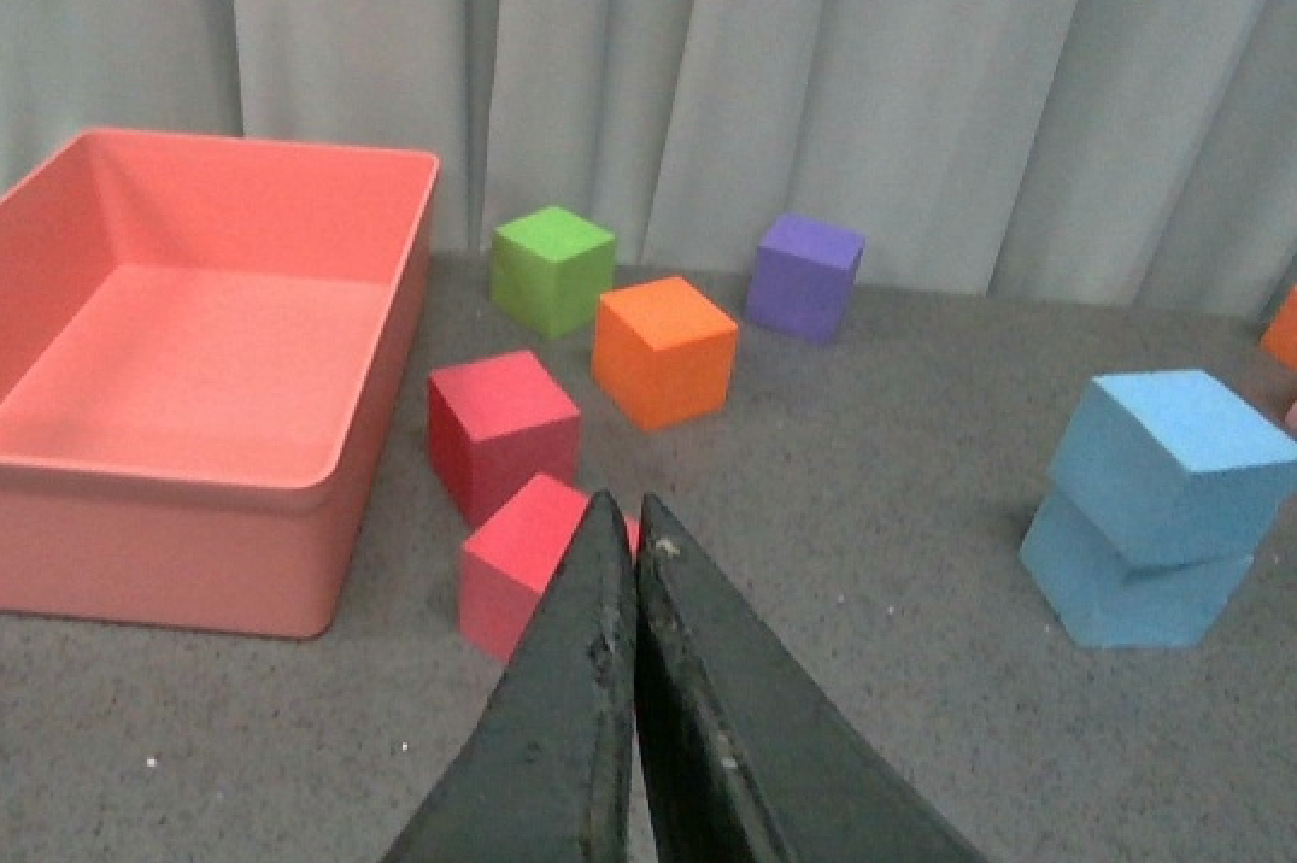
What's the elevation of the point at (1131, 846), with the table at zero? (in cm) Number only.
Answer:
0.0
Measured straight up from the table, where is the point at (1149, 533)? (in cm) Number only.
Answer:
8.3
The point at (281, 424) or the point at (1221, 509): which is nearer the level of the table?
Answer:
point at (281, 424)
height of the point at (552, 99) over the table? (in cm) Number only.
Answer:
13.0
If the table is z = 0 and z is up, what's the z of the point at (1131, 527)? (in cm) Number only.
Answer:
7.9
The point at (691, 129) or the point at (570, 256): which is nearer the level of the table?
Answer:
point at (570, 256)
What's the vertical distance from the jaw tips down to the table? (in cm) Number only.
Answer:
28.0
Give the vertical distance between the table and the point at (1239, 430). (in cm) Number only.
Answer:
12.1
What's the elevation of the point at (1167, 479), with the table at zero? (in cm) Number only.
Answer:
10.9
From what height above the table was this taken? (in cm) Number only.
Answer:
34.9
